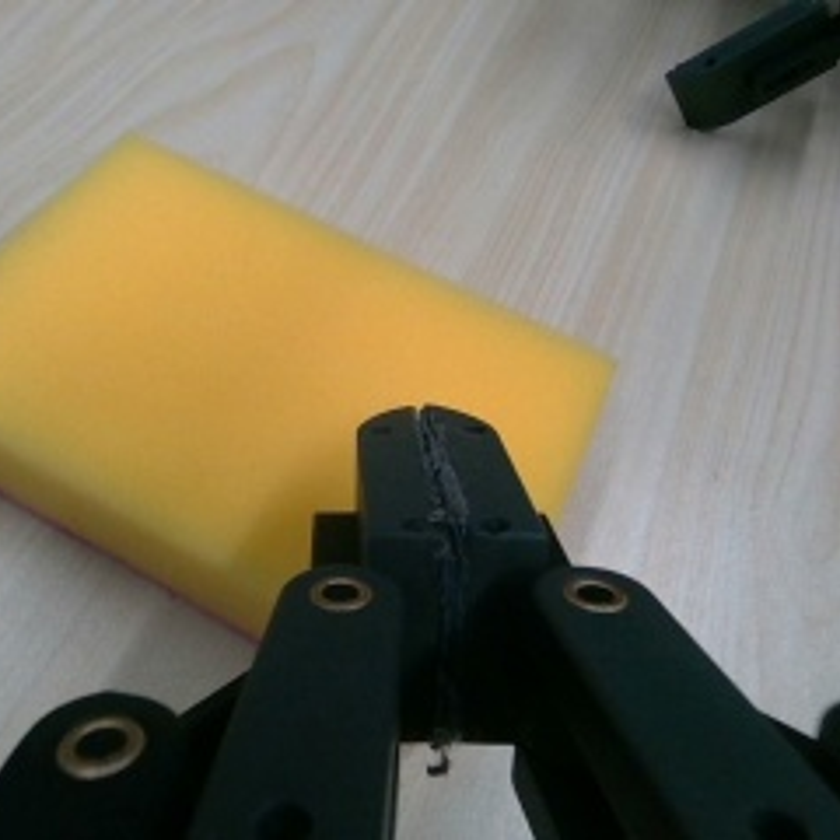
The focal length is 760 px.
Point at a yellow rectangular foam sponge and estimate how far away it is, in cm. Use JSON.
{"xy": [159, 358], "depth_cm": 12.5}
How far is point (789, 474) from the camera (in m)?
0.169
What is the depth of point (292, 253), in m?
0.141
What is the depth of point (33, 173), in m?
0.183
